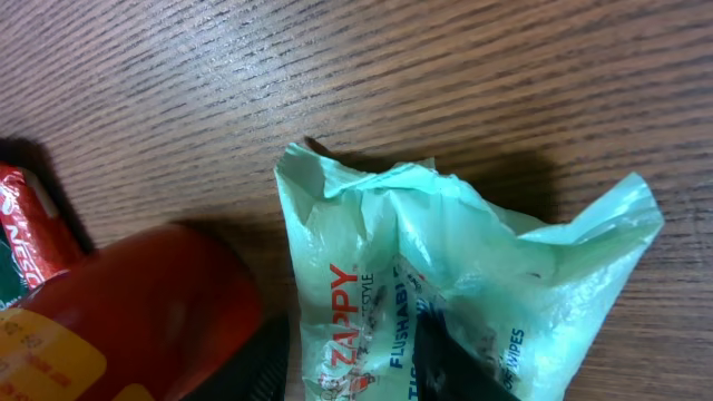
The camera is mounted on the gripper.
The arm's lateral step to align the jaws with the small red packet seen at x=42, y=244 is 12.6 centimetres left.
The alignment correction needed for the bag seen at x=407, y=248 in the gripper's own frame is 1.2 centimetres right and 2.7 centimetres up.
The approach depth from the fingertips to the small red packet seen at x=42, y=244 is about 5.2 centimetres.
